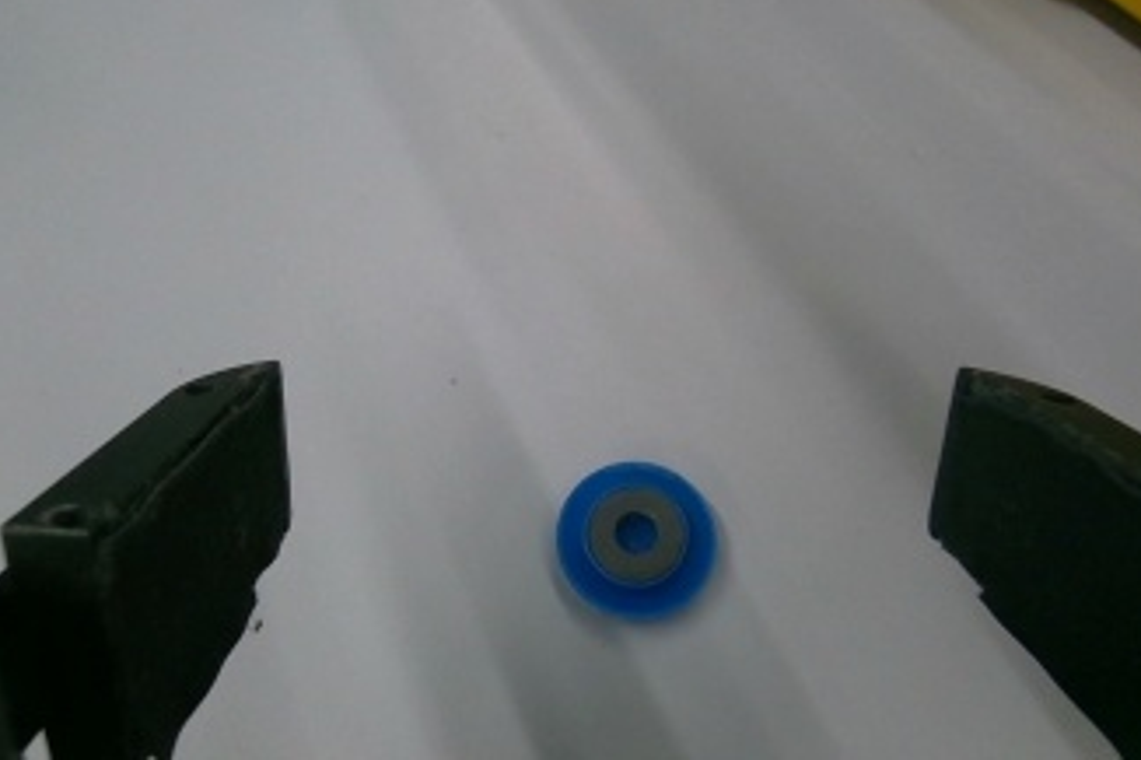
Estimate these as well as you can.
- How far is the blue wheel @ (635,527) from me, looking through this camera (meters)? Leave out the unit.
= 0.146
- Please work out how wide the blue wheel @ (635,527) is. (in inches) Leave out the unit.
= 1.2
